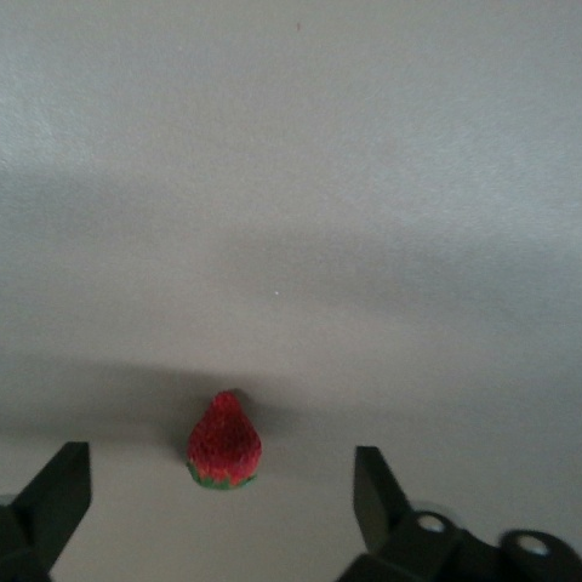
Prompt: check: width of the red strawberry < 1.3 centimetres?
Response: No

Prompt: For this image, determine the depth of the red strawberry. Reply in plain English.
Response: About 18.6 centimetres.

